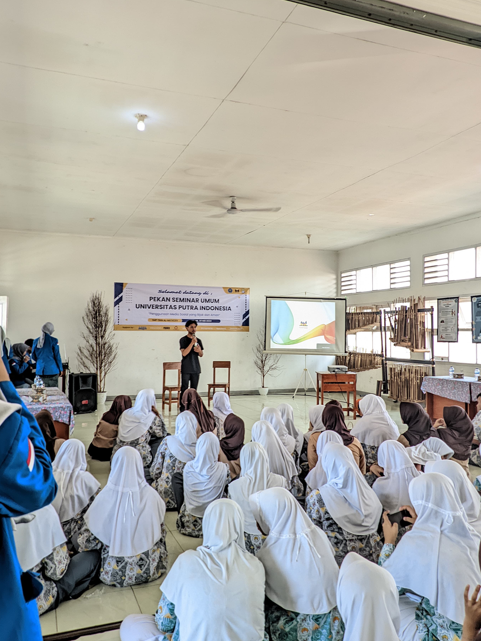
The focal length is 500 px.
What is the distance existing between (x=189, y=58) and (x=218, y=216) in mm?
4765

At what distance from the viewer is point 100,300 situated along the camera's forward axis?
32.3ft

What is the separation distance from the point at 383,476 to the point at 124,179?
14.7 feet

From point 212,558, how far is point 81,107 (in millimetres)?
3557

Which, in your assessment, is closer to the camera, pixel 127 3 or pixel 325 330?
pixel 127 3

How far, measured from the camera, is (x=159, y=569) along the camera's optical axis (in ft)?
10.4

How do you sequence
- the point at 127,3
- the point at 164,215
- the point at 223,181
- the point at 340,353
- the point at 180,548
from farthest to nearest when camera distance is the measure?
the point at 340,353 → the point at 164,215 → the point at 223,181 → the point at 180,548 → the point at 127,3

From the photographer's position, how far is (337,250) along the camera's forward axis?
38.4 ft

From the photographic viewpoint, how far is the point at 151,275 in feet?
33.7

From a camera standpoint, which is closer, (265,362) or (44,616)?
(44,616)

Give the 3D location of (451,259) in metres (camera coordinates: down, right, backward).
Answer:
(-1.03, 3.55, -8.31)

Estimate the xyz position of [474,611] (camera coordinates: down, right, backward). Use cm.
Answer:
(88, 71, -151)

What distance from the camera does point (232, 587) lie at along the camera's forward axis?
193 cm

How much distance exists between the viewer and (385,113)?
4095mm

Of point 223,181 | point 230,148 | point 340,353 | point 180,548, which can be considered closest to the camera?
point 180,548

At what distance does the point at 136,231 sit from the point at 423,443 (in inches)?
268

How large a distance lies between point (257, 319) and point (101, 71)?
801cm

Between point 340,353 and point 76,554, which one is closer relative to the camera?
point 76,554

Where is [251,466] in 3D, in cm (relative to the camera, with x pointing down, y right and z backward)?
(94, 7, -323)

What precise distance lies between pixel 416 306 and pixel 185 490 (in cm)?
640

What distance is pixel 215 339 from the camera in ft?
35.5

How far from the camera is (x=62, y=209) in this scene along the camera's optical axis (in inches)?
304

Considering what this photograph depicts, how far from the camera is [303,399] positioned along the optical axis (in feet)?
34.5
